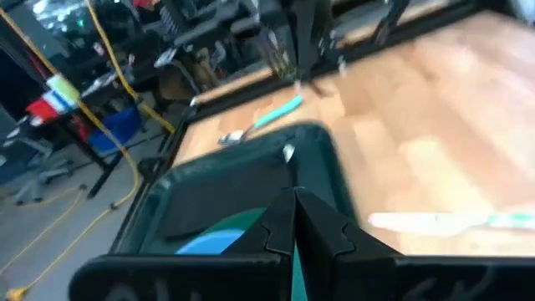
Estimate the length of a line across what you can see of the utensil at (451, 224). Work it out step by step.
Real size ~ 2.3 cm
Edge pixels: (451, 213), (451, 235)
Size in the image = 235 - 213 = 22 px
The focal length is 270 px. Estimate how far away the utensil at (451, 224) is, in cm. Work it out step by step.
Depth = focal length * real size / size in the image = 270 * 2.3 / 22 = 28.2 cm
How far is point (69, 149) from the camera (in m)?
3.522
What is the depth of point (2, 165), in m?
3.028
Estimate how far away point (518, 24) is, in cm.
47.0
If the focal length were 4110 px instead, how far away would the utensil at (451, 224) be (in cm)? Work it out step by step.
Depth = focal length * real size / size in the image = 4110 * 2.3 / 22 = 429.7 cm
